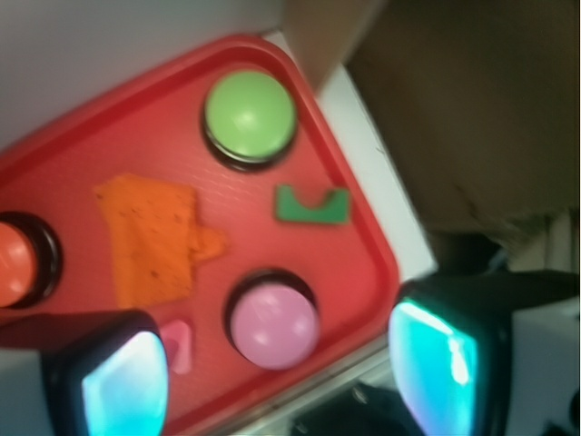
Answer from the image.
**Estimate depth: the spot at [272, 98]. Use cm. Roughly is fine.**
22 cm

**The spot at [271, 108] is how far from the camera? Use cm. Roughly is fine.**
22 cm

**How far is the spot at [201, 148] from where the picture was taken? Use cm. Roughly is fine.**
25 cm

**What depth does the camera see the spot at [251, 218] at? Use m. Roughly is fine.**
0.25 m

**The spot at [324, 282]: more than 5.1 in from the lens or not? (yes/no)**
yes

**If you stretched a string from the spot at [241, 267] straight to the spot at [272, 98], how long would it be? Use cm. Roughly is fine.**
14 cm

